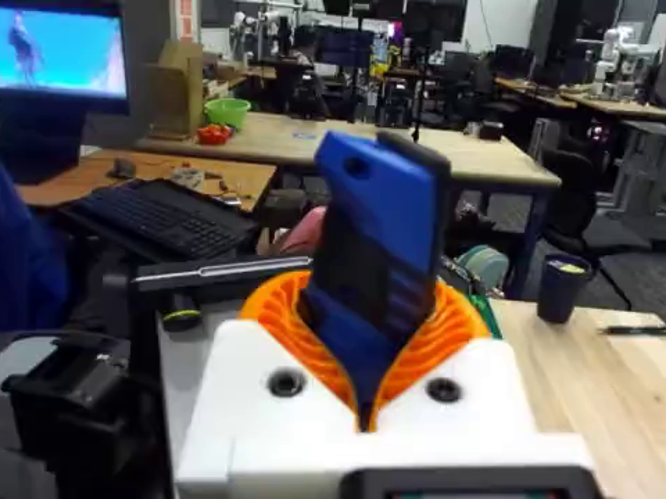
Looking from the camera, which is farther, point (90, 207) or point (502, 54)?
point (502, 54)

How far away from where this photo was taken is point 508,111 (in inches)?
173.82

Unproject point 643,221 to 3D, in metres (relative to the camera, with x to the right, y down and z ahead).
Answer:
(2.128, -0.195, 3.396)

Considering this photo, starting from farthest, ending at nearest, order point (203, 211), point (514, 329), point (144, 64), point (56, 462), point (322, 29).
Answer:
point (322, 29) > point (144, 64) > point (203, 211) > point (514, 329) > point (56, 462)

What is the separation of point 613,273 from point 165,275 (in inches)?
120.75

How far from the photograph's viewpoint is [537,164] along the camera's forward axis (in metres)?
2.138

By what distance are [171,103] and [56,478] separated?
1.946m

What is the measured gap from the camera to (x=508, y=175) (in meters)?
1.920

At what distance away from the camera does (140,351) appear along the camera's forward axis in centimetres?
29.9

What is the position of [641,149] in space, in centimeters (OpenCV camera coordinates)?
(218.0, -71.2, 348.7)

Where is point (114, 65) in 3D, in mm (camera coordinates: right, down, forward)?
(-722, -610, 1701)

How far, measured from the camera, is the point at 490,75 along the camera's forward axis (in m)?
4.692

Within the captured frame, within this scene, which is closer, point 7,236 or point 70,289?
point 7,236

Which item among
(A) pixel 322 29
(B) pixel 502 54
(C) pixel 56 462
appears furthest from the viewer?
(B) pixel 502 54

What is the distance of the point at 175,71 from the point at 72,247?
887mm

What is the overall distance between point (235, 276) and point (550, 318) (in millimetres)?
718

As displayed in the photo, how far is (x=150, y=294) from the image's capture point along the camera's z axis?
251mm

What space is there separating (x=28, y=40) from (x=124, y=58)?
31.6 centimetres

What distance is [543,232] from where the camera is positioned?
2129 mm

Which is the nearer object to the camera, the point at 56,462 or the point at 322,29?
the point at 56,462

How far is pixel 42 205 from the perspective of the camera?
4.597ft

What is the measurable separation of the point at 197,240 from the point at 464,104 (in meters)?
4.101

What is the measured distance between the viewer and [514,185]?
1.917 meters
